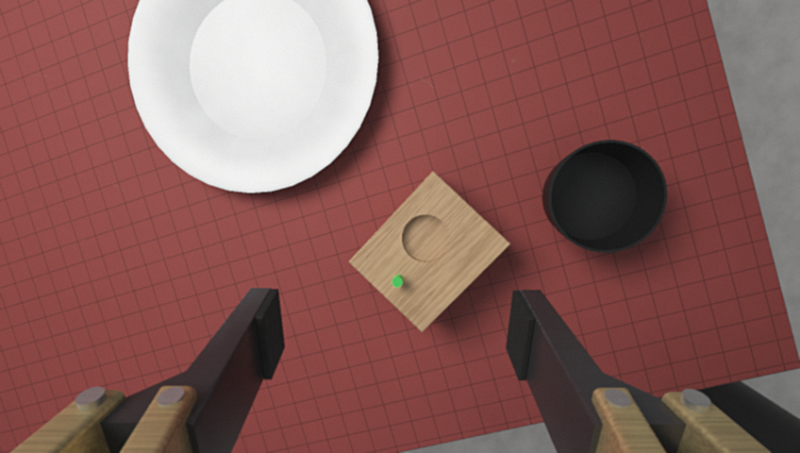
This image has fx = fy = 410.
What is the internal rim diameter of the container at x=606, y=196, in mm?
about 73 mm
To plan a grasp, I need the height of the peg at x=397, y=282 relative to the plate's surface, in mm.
about 10 mm
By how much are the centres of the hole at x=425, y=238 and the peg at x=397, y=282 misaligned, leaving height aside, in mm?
about 35 mm
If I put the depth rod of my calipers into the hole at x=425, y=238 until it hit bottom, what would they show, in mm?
about 6 mm
